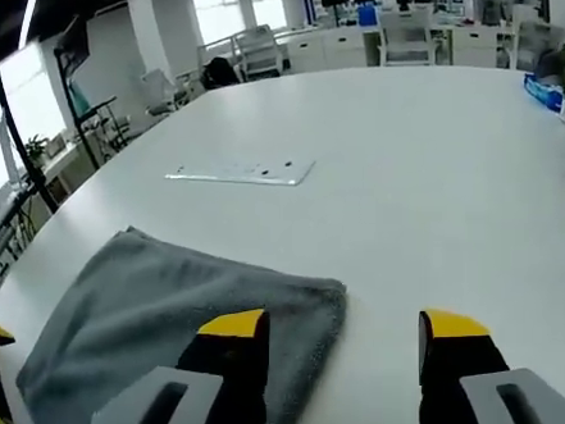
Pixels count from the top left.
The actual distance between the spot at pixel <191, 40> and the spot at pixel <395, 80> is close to 4.5m.
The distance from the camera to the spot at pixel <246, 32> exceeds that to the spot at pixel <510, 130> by 2.1m.
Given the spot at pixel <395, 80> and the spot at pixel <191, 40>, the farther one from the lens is the spot at pixel <191, 40>.
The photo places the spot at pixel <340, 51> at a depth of 2.2m.
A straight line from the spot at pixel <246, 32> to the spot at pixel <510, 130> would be 2.9m long.
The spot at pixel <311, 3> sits 5.5m from the camera.
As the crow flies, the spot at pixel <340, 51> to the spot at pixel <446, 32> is 1.0m.
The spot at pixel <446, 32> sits 1.7m from the camera.
